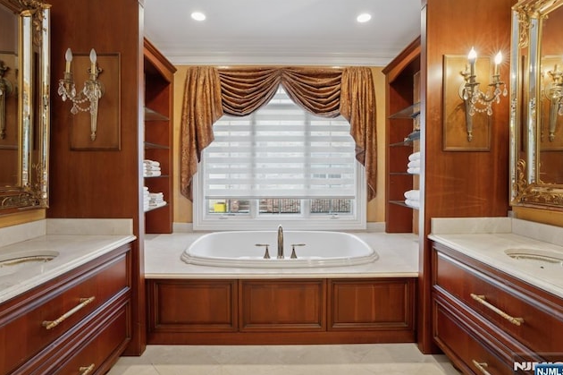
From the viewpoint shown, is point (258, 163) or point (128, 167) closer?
point (128, 167)

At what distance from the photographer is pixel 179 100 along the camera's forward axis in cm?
338

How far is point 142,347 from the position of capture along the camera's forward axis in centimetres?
205

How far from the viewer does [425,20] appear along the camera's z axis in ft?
6.52

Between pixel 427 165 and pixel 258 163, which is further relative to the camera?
pixel 258 163

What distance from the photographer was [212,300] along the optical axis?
2117 mm

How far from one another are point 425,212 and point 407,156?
1476mm

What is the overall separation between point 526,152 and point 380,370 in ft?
5.07

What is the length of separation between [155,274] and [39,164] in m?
0.95

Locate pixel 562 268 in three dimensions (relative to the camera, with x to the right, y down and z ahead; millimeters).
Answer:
(1307, 374, 1469)

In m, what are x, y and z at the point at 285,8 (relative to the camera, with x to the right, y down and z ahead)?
(0.03, -1.47, 2.61)

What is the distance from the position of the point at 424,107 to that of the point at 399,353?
1.58 metres

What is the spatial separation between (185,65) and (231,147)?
98 cm

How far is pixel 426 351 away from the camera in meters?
2.02

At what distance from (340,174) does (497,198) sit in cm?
161

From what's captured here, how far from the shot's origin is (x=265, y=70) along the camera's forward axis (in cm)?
328

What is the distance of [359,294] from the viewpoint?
214 centimetres

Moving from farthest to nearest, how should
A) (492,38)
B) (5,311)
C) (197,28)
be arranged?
(197,28) → (492,38) → (5,311)

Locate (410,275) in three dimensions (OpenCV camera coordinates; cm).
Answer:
(87, 59, 214)

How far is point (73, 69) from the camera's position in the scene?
1981 millimetres

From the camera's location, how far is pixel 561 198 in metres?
1.65

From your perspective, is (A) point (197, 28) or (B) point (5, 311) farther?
(A) point (197, 28)

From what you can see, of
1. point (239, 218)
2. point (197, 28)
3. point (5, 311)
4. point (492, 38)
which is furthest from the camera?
point (239, 218)
